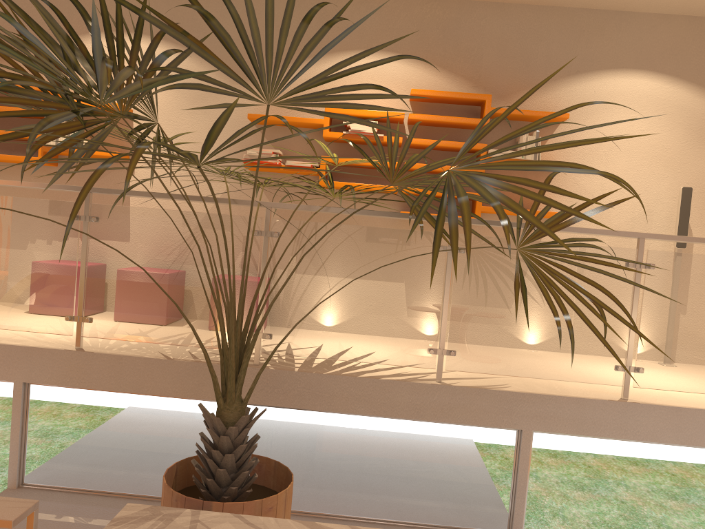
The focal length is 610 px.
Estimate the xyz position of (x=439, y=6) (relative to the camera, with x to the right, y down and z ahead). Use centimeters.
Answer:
(66, -195, 462)

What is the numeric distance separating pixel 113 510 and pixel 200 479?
2.09 feet

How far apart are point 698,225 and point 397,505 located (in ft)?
10.3

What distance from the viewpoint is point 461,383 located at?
132 inches

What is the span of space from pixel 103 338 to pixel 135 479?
803mm

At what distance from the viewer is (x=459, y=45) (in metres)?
4.62

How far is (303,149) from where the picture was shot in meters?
4.70

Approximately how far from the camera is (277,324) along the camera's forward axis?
3.32 m

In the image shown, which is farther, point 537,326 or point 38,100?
point 537,326

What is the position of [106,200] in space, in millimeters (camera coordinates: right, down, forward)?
(-1928, -504, 4781)

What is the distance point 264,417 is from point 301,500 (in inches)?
19.8

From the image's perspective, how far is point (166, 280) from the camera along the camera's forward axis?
3334mm

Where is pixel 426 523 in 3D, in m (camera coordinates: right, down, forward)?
(0.40, 1.42, 3.34)

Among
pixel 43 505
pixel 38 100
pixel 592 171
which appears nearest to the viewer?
pixel 592 171

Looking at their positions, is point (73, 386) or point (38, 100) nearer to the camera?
point (38, 100)

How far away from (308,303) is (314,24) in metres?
2.45

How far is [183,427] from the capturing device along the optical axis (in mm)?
3371

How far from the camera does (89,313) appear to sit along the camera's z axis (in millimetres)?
3360

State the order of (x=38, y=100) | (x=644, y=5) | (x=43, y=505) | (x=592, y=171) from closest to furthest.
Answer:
(x=592, y=171) < (x=38, y=100) < (x=43, y=505) < (x=644, y=5)

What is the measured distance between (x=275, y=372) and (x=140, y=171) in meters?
2.32

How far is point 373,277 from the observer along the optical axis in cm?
329

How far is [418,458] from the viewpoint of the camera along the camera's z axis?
3.33 metres

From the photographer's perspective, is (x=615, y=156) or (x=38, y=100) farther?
(x=615, y=156)
